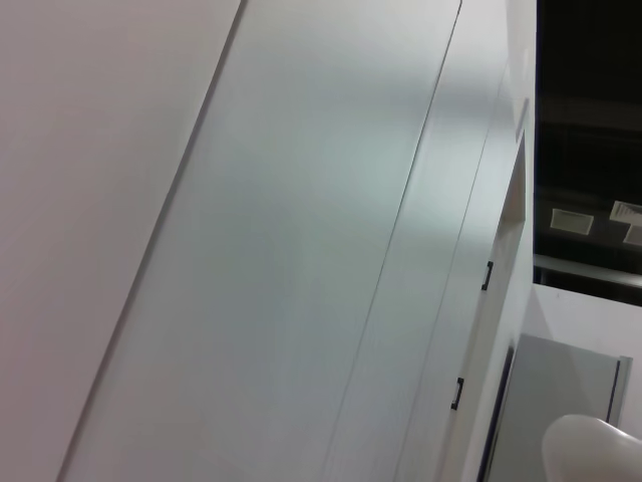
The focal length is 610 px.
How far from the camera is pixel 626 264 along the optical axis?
16.988 feet

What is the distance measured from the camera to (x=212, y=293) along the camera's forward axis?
1.220 feet

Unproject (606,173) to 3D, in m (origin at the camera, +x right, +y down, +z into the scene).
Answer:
(2.083, -0.503, 4.403)

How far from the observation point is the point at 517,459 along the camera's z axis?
2.741 meters

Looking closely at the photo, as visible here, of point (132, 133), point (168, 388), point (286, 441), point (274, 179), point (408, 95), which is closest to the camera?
point (132, 133)

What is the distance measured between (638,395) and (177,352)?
9.695 feet

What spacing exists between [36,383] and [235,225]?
15.7cm

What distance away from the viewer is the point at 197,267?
1.154 feet

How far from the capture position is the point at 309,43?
0.430 meters

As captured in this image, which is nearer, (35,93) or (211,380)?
(35,93)

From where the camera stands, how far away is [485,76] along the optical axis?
106.5cm

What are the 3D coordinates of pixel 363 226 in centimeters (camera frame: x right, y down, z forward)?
(5.0, -1.7, 61.7)

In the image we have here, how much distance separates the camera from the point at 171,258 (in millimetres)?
328

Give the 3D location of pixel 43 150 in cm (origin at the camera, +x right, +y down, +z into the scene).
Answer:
(-10.6, -3.7, 24.1)

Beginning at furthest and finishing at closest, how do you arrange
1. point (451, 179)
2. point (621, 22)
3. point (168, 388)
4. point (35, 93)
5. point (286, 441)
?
point (621, 22), point (451, 179), point (286, 441), point (168, 388), point (35, 93)

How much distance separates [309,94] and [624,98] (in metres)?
3.929

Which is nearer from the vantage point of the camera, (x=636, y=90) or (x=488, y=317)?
(x=488, y=317)

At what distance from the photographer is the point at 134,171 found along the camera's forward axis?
0.290 m

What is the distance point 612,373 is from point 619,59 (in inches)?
73.28

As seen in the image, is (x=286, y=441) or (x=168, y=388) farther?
(x=286, y=441)

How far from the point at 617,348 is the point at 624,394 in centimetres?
25.4

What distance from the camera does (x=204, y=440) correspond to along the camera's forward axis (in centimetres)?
39.5

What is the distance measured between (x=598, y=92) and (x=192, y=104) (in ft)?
13.190
